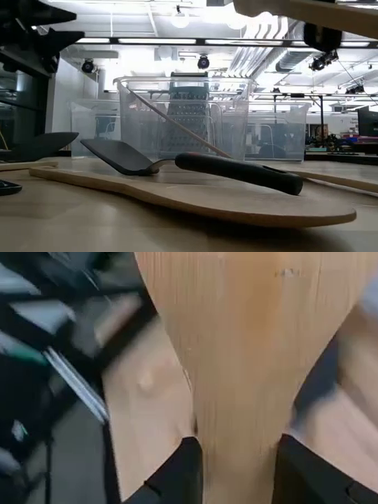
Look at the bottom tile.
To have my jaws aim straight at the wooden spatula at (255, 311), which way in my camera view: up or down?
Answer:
Up.
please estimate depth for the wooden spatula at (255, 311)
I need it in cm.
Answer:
~9.1 centimeters.
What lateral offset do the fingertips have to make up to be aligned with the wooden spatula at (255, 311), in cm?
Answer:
0.2 centimeters to the right.
